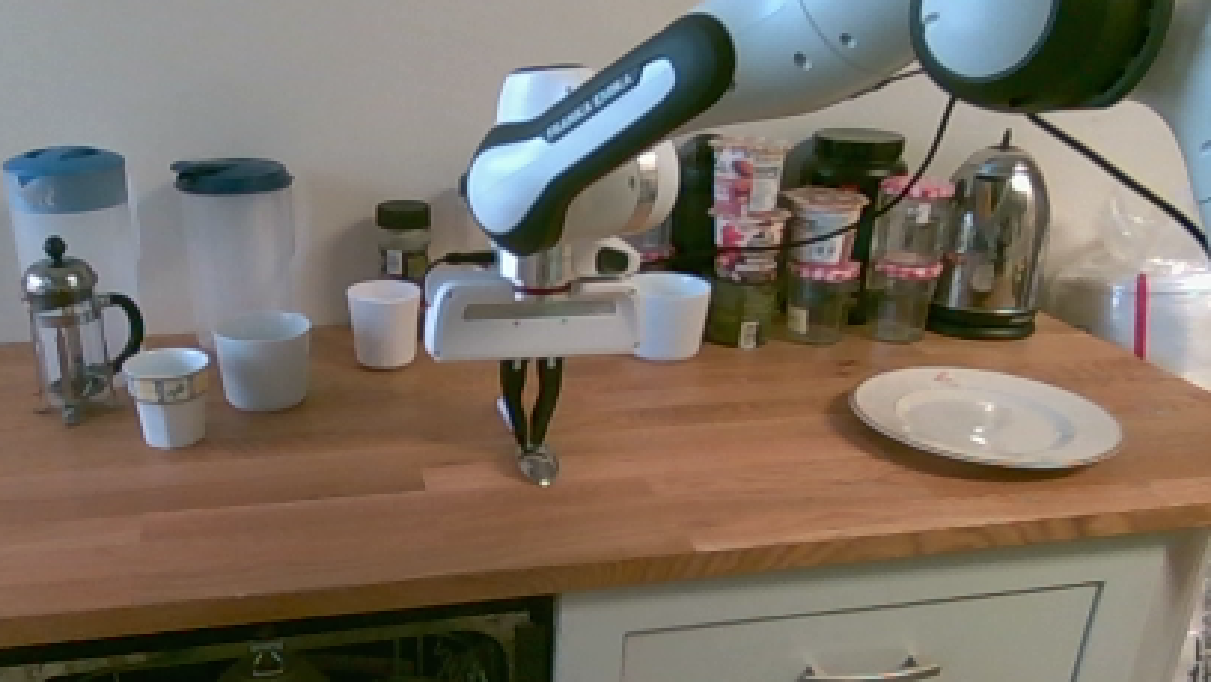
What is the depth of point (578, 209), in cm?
88.6
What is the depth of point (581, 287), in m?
1.052
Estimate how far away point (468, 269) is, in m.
1.052
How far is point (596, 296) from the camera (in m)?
1.068
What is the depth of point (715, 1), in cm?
75.9
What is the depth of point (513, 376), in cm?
109.3
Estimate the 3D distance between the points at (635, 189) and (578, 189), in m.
0.085
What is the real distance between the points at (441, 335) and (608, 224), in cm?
19.9
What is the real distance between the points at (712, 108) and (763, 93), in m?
0.032
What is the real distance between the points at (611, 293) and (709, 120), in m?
0.298
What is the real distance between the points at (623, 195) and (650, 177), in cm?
2.9
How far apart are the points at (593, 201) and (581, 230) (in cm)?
2.5
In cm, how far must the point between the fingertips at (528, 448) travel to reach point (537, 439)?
1.7
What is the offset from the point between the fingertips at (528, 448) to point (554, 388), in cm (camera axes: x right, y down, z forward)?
2.3, -5.5, -3.3
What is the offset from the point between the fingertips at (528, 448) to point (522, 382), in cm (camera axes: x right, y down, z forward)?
-0.8, -6.0, -4.1
